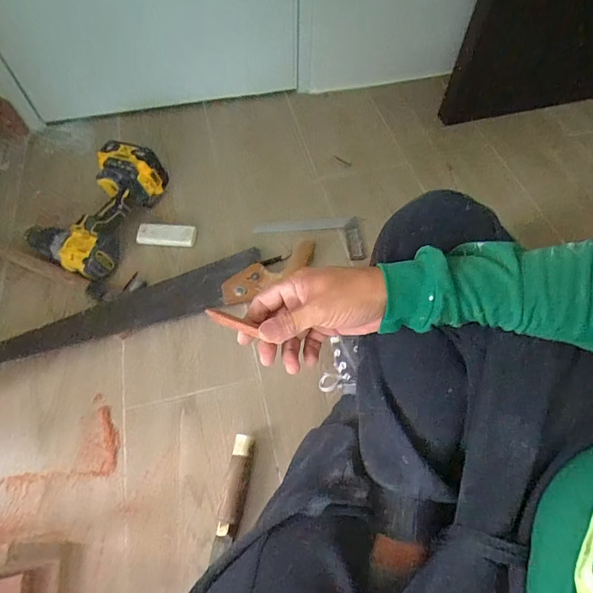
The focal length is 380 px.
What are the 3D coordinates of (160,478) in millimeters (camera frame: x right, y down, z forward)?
(-183, 245, 513)

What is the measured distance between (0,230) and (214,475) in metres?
0.604

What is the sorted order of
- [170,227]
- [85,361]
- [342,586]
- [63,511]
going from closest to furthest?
[342,586]
[63,511]
[85,361]
[170,227]

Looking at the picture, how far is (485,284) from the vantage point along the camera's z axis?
36.3cm

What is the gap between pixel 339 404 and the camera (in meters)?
0.521

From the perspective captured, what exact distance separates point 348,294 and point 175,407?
34.6cm

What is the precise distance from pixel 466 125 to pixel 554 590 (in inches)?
39.29

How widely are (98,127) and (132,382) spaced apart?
636 mm

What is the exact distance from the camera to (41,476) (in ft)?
1.700

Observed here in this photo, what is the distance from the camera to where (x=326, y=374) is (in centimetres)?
56.0

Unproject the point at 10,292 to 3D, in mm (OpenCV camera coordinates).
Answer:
(-494, -8, 660)

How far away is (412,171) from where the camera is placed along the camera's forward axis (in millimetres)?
872

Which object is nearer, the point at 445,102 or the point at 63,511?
the point at 63,511

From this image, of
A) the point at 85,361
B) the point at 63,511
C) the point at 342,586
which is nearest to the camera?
the point at 342,586

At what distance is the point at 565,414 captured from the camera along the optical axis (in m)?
0.382

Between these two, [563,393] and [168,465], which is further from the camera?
[168,465]

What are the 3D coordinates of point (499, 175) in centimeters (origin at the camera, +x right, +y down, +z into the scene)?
(54.7, -32.7, 102.9)

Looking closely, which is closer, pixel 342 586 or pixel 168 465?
pixel 342 586

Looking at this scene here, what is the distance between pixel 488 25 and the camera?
0.669m

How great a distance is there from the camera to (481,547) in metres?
0.338

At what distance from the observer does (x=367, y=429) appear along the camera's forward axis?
44.7 centimetres

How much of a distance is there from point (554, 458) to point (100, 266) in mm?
676

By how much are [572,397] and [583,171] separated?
1057 mm
